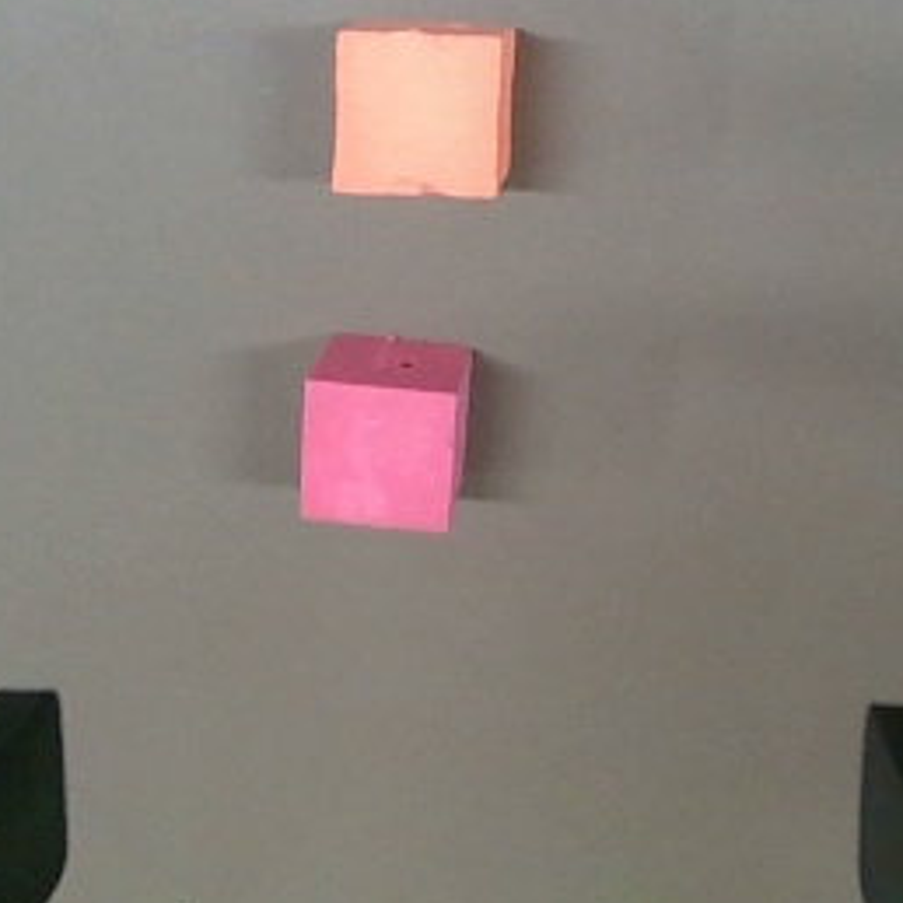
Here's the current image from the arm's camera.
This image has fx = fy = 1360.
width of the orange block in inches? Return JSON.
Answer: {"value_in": 2.5}
